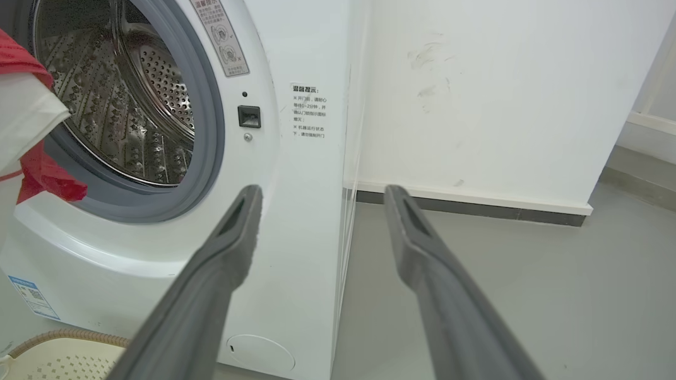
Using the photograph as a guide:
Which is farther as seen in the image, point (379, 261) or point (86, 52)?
point (379, 261)

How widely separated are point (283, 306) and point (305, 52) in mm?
326

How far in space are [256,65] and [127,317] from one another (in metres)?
0.496

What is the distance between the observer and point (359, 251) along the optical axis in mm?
849

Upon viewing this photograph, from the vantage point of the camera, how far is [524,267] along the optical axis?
2.693 feet

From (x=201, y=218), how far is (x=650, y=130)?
64.29 inches

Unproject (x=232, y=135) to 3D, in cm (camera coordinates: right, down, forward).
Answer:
(-11.1, -5.8, 31.9)

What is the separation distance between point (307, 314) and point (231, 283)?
373 mm

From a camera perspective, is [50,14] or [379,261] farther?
[379,261]

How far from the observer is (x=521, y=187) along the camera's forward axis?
3.051 feet

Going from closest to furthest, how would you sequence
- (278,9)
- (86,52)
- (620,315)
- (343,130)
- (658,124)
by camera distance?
(278,9)
(343,130)
(86,52)
(620,315)
(658,124)

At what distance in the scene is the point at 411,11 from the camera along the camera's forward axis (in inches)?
29.15

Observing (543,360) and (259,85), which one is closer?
(259,85)

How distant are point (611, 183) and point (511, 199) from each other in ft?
1.863

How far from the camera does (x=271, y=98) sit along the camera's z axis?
0.287 m

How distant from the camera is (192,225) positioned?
1.305 ft

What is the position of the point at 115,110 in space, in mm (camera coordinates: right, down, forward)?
(-482, -171, 630)

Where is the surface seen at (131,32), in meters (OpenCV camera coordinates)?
(-0.440, -0.336, 0.612)

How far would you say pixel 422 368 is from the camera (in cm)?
58.7

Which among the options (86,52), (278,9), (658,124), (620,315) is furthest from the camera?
(658,124)

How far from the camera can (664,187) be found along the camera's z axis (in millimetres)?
1069

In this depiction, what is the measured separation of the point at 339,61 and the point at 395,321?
0.584 meters

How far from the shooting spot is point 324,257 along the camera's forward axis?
1.196 ft
